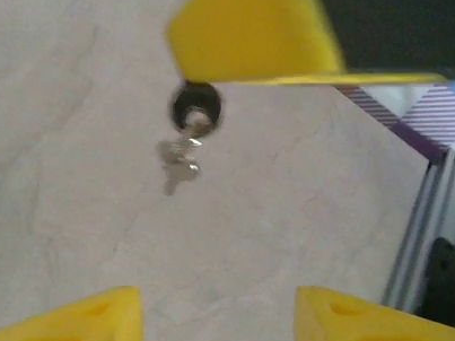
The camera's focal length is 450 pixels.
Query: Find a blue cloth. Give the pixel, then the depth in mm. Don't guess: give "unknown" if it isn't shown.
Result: unknown
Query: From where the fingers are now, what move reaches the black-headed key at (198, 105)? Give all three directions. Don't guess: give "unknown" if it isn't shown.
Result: left 5mm, then up 33mm, then forward 34mm
